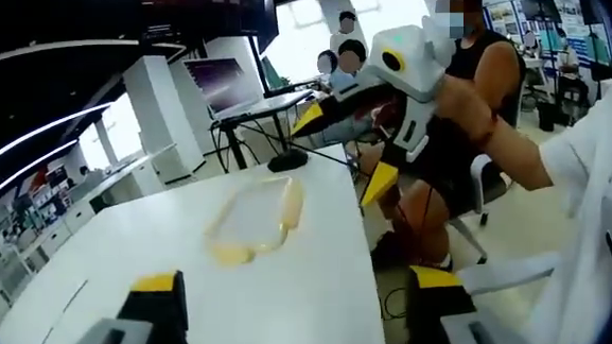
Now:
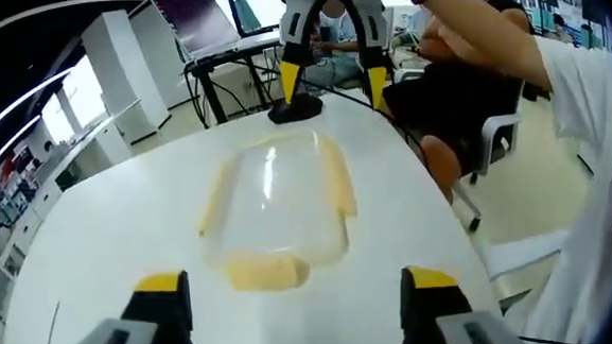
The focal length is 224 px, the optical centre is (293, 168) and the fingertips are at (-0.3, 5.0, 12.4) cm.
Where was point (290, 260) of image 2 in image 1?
[246, 249]
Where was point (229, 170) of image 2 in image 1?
[229, 203]
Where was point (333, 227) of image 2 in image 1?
[278, 234]
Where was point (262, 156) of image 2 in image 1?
[252, 194]
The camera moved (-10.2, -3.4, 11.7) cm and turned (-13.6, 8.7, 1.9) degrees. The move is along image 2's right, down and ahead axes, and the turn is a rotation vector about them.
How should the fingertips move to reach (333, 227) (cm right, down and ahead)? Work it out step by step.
In image 1: (278, 234)
Lens distortion: small
With the camera's turn undone = (278, 234) rotated by (13.6, -8.7, -1.9) degrees = (246, 181)
Disparity in x = 246 - 333 = -87 px
Pixels from centre = 246 - 293 = -47 px
Depth = (focal length * move right - pixels from centre * move ahead) / disparity = (224 * (-10.2) - (-47) * 11.7) / (-87) = (-2284.8 - (-549.9)) / (-87) = -1734.9 / (-87) = 19.9 cm
Right of the camera: about 3.7 cm
Down from the camera: about 5.4 cm
Offset = (right, down, depth) - fingertips = (3.7, 5.4, 19.9) - (-0.3, 5.0, 12.4) = (4.0, 0.4, 7.5) cm
Between the fingers? no
